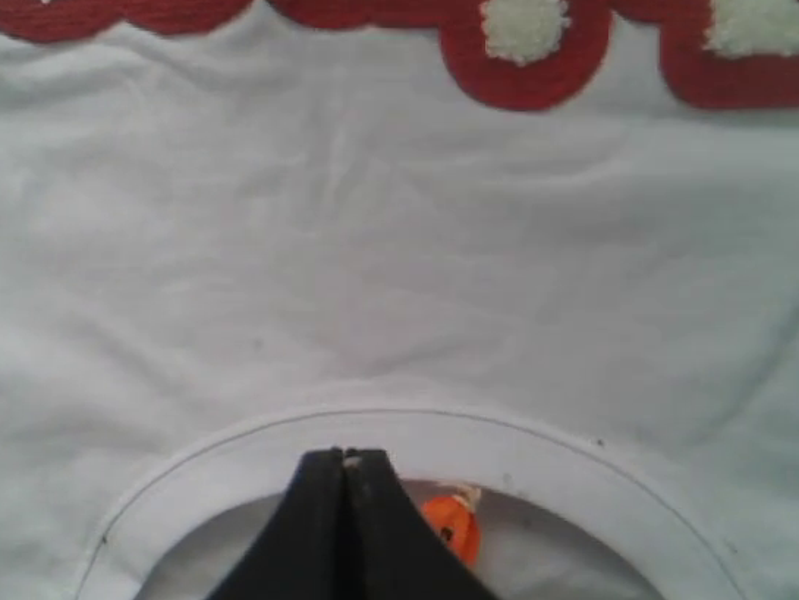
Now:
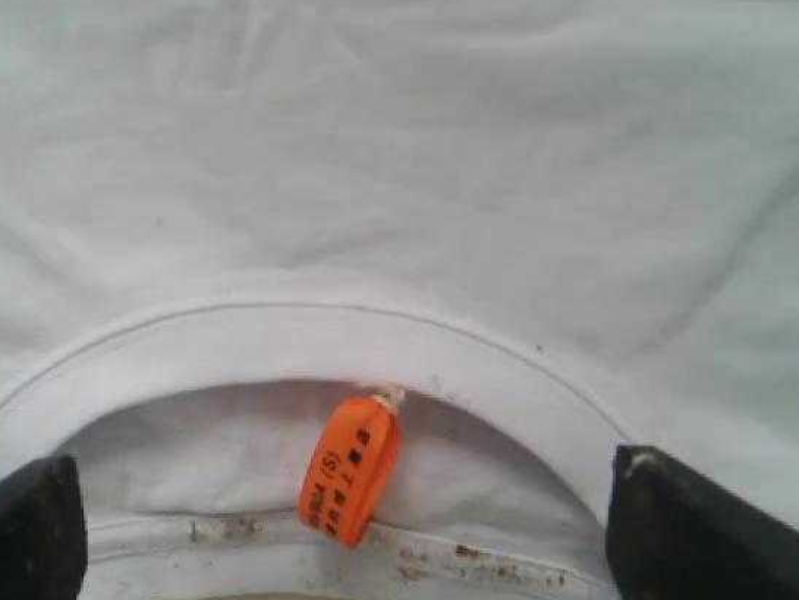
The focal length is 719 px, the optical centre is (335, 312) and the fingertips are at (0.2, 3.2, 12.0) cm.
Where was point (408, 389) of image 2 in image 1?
[483, 488]
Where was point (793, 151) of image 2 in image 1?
out of view
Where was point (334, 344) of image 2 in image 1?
[415, 447]
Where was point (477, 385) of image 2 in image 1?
[545, 481]
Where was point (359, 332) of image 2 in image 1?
[437, 436]
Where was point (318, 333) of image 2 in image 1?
[400, 438]
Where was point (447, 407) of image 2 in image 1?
[520, 502]
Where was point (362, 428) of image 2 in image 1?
[446, 526]
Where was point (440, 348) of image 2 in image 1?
[510, 446]
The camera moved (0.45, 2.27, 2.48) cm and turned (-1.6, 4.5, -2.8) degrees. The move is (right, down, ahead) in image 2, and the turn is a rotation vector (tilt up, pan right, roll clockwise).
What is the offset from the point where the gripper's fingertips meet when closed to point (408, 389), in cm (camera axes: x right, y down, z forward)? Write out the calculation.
Match in image 1: (483, 488)
Lens distortion: small
With the camera's turn undone = (483, 488) rotated by (1.6, -4.5, 2.8) degrees = (416, 470)
Parallax in y = 470 - 389 = 81 px
Pixels from centre = 470 - 312 = 158 px
Depth = (focal length * move down - pixels from centre * move ahead) / parallax = (719 * 2.27 - 158 * 2.48) / 81 = (1632.13 - 391.84) / 81 = 1240.29 / 81 = 15.3 cm
Right of the camera = (x - centre x) * depth / focal length = (408 - 335) * 15.3 / 719 = 1.6 cm
Down from the camera = (y - centre y) * depth / focal length = (389 - 312) * 15.3 / 719 = 1.6 cm
From the fingertips = (right, down, depth) - fingertips = (1.6, 1.6, 15.3) - (0.2, 3.2, 12.0) = (1.4, -1.6, 3.3) cm
Would the fingertips close on that exact spot? no
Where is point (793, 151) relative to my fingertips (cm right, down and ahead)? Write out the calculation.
Match in image 1: out of view, so can't triangulate
Depth by eye: about 15.5 cm
Right of the camera: about 9.7 cm
Down from the camera: about -3.4 cm
From the fingertips = (right, down, depth) - fingertips = (9.7, -3.4, 15.5) - (0.2, 3.2, 12.0) = (9.5, -6.6, 3.5) cm
Would the fingertips close on that exact spot? no
